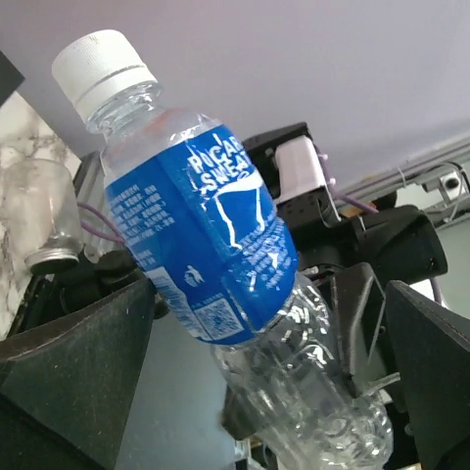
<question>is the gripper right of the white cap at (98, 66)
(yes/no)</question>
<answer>yes</answer>
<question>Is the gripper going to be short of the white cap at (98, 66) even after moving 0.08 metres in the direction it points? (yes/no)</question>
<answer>no</answer>
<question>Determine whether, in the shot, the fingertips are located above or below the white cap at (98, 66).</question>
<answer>below</answer>
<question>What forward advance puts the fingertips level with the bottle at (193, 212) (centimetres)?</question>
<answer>0.6 centimetres</answer>
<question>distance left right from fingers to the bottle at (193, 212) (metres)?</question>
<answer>left: 0.024 metres</answer>
